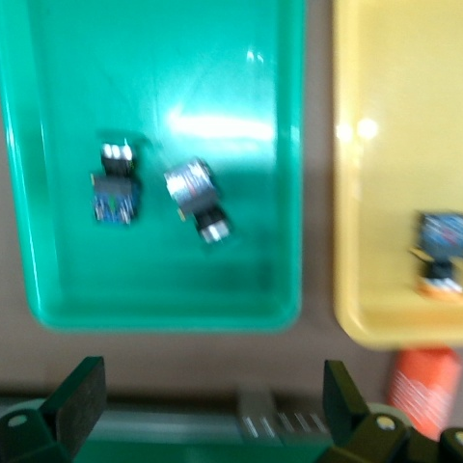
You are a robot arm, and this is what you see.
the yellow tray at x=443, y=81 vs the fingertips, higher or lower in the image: Higher
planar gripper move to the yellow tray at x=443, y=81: Right 19 cm and up 17 cm
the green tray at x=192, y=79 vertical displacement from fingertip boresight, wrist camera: Up 17 cm
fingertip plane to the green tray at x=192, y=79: 18 cm
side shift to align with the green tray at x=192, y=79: Left 3 cm
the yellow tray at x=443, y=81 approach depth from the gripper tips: 17 cm
